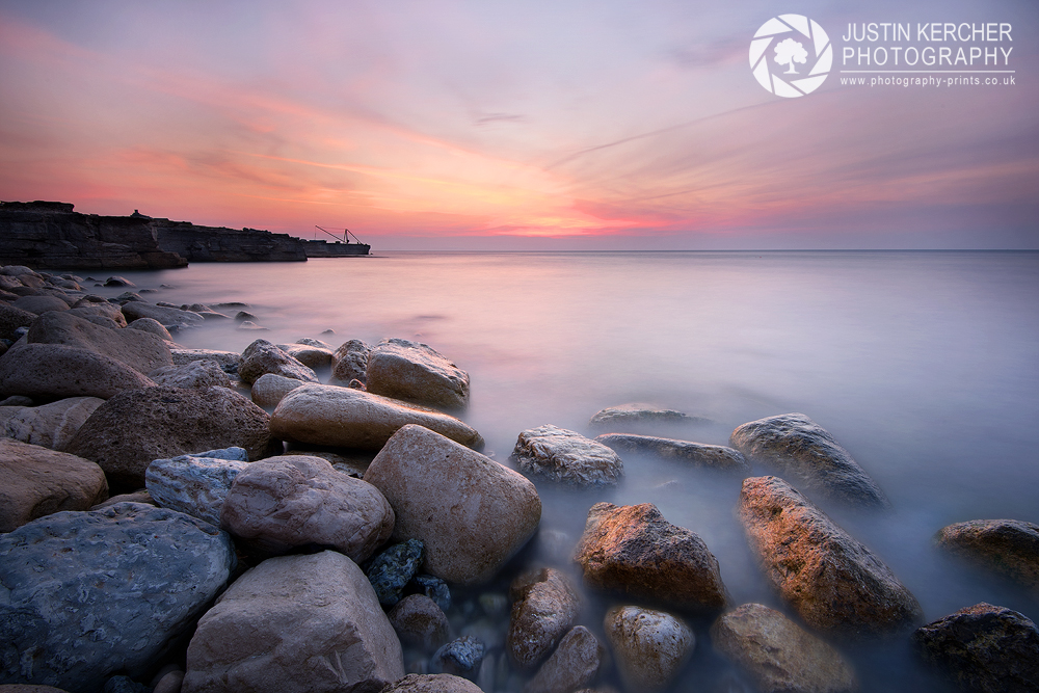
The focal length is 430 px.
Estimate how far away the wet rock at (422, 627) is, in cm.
184.2
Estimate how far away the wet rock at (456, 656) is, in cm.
175.3
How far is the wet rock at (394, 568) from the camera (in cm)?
197.9
